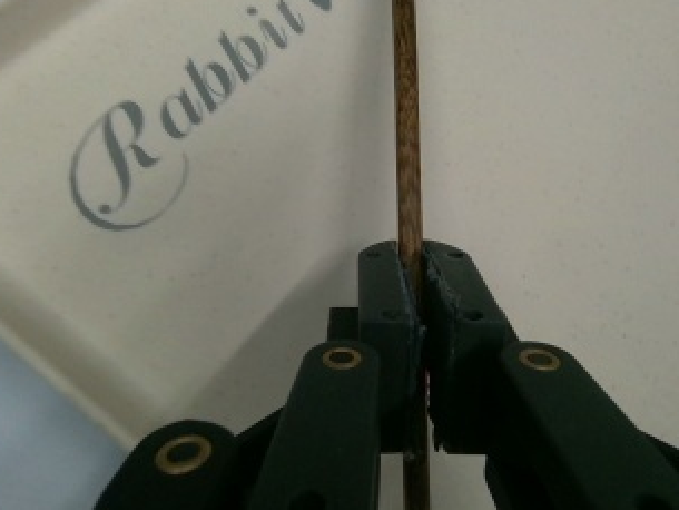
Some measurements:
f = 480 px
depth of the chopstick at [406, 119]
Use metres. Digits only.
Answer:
0.110
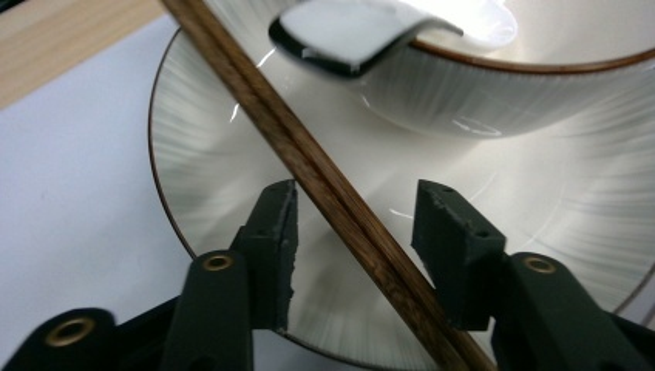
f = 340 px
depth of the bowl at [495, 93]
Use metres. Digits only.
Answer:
0.074
